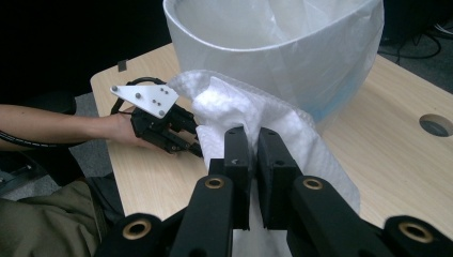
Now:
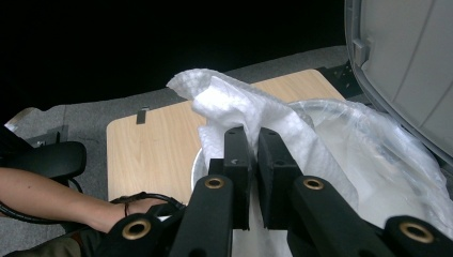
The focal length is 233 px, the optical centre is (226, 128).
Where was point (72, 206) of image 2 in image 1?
[67, 120]
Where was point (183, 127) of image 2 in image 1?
[163, 66]
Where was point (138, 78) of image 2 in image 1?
hidden
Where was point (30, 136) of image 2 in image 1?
hidden
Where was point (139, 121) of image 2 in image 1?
[121, 69]
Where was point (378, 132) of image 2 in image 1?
out of view
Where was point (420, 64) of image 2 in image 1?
out of view
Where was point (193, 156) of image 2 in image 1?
hidden
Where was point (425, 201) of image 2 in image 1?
out of view
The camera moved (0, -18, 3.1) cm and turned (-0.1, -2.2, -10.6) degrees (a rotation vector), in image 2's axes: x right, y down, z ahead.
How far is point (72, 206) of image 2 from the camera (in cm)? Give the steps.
Same point in image 1: (67, 120)
Lens distortion: small
Without the rotation = (67, 120) rotated by (0.1, 2.2, 10.6) degrees = (84, 92)
Disparity in y = 92 - 206 = -114 px
Pixels from centre = 92 - 128 = -36 px
Depth = (focal length * move down - pixels from centre * move ahead) / disparity = (233 * (-18) - (-36) * 3.1) / (-114) = (-4194 - (-111.6)) / (-114) = -4082.4 / (-114) = 35.8 cm
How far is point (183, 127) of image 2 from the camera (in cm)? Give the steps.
Same point in image 1: (163, 66)
Lens distortion: small
Without the rotation = (163, 66) rotated by (0.1, 2.2, 10.6) degrees = (185, 56)
Disparity in y = 56 - 127 = -71 px
Pixels from centre = 56 - 128 = -72 px
Depth = (focal length * move down - pixels from centre * move ahead) / disparity = (233 * (-18) - (-72) * 3.1) / (-71) = (-4194 - (-223.2)) / (-71) = -3970.8 / (-71) = 55.9 cm
